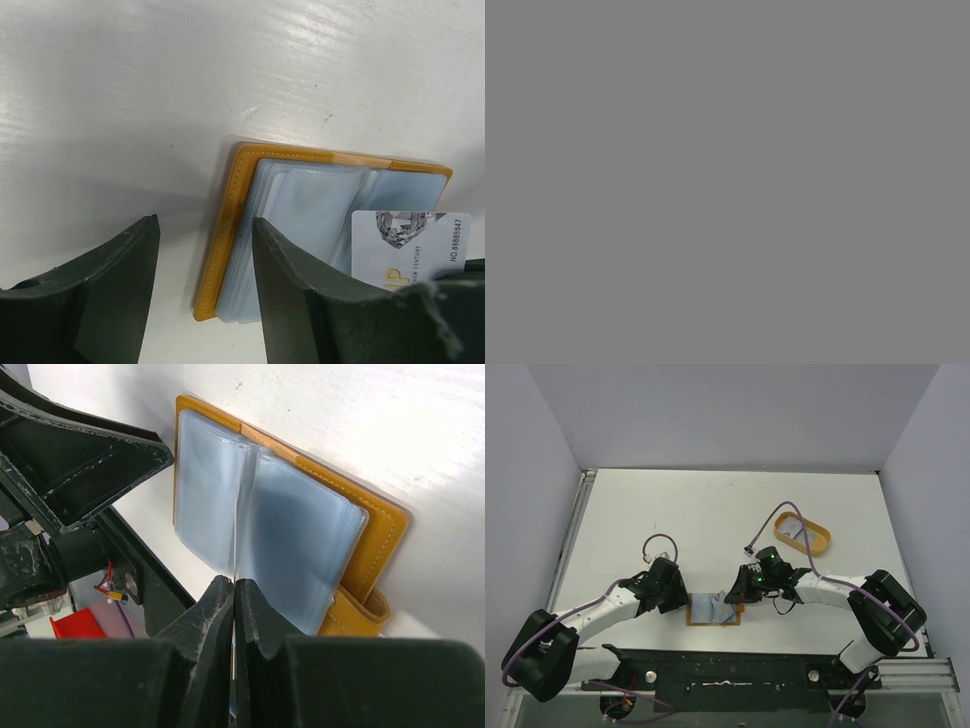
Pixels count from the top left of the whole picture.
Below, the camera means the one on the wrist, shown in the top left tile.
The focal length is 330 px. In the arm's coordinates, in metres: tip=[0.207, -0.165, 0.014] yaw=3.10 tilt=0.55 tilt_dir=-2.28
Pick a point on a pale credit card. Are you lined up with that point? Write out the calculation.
Pale credit card: at (410, 245)
Going straight down, the gripper lands at: (198, 211)
Offset right in the picture ≈ 0.104 m
Offset up in the picture ≈ -0.023 m
Picture right, in the arm's axes = (cos(yaw), sin(yaw)) = (cos(3.10), sin(3.10)) = (-0.999, 0.042)
Picture up, in the arm's axes = (-sin(yaw), cos(yaw)) = (-0.042, -0.999)
Move = offset right × picture right + offset up × picture up = 0.104 × (-0.999, 0.042) + (-0.023) × (-0.042, -0.999) = (-0.103, 0.027) m
Goal = tip + move = (0.207, -0.165) + (-0.103, 0.027) = (0.104, -0.138) m
Distance to move = √((-0.103)² + 0.027²) = 0.106 m
Lined up (within 0.02 m)? 0.106 ≥ 0.02, so no
